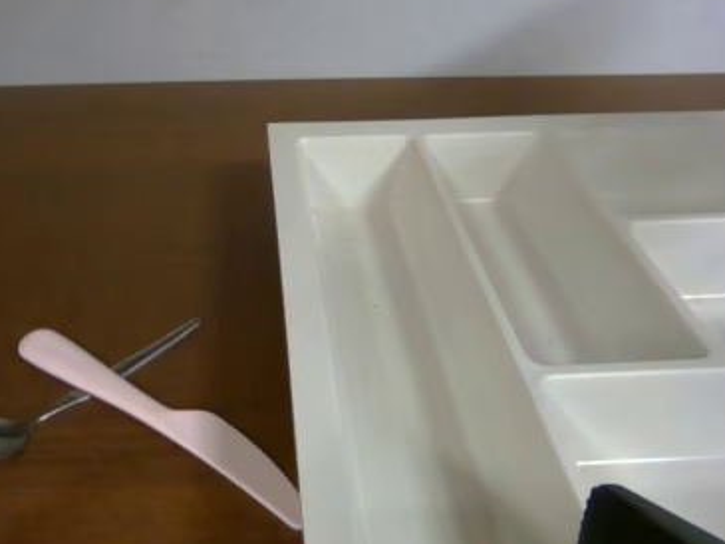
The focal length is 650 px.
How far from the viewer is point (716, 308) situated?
378mm

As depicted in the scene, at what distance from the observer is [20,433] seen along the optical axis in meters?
0.268

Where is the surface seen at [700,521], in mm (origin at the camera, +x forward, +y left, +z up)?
(271, -134, -100)

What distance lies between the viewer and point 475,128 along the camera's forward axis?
1.398ft

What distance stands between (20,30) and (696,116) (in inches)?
21.23

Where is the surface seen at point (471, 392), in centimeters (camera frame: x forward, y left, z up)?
(30.0, -4.9, -5.5)

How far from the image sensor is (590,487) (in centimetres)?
27.8

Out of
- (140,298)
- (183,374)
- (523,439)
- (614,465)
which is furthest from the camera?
(140,298)

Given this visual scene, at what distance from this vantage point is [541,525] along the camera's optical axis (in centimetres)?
24.0

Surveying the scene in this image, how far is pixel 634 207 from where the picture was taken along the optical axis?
46.3 centimetres

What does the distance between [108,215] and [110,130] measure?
0.127 metres

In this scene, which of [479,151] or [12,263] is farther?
[479,151]

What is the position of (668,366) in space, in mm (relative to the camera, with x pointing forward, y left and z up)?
(271, -120, -38)

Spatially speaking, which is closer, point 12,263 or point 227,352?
point 227,352

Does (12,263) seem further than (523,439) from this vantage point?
Yes

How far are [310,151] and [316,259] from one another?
12.2 cm

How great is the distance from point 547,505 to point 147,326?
21.3 centimetres

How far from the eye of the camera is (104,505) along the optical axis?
0.252m

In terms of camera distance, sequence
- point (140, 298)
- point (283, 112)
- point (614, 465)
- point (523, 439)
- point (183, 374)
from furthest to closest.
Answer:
point (283, 112) > point (140, 298) > point (183, 374) > point (614, 465) > point (523, 439)

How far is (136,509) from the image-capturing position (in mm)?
252

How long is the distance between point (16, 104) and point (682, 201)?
53.4cm

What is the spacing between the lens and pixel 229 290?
0.364 metres

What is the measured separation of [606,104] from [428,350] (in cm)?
36.1
